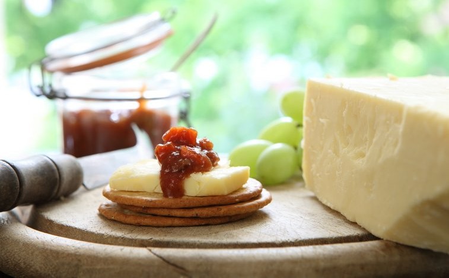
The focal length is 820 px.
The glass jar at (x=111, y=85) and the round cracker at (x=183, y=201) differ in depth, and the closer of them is the round cracker.
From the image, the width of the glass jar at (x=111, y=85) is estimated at 3.8 inches.
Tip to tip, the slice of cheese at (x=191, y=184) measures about 2.6 inches.
